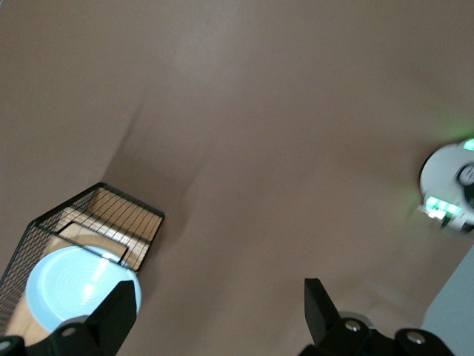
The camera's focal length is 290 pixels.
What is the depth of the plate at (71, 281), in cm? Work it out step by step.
True size ≈ 16.6 cm
Edges: (26, 296), (133, 273)
Size in the image = √((133 − 26)² + (296 − 273)²) = 109 px
Depth = focal length × true size ÷ size in the image = 290 × 16.6 ÷ 109 = 44.2 cm
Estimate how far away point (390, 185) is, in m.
0.679
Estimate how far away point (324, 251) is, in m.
0.702
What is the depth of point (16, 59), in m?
0.550
